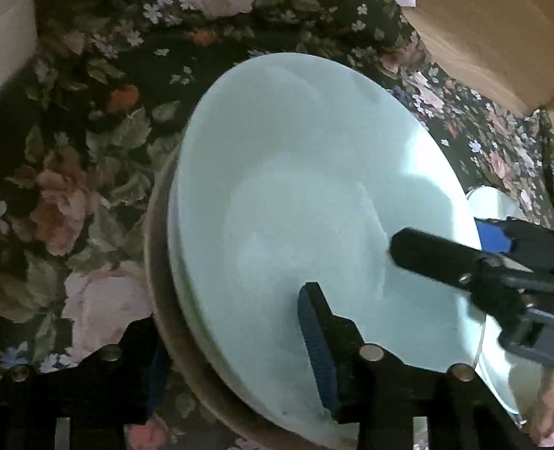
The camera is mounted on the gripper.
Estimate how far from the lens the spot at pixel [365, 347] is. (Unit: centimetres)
around 8 centimetres
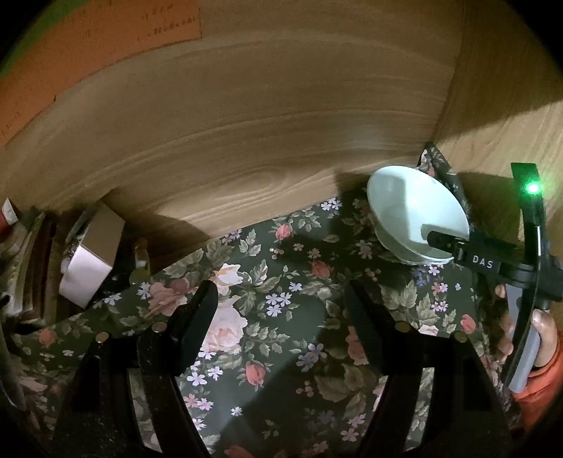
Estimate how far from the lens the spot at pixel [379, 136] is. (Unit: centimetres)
around 23 centimetres
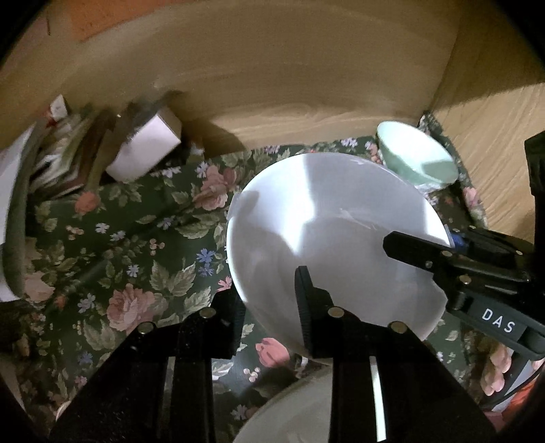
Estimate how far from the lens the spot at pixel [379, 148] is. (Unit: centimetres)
around 26 centimetres
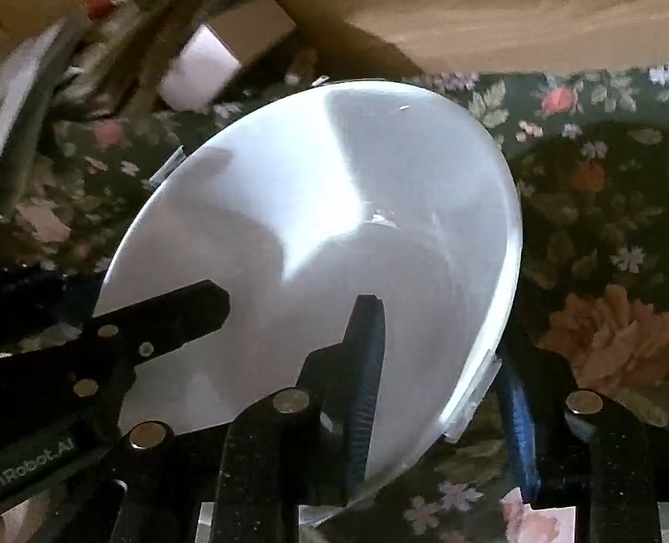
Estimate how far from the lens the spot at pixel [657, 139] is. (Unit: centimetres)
around 19 centimetres
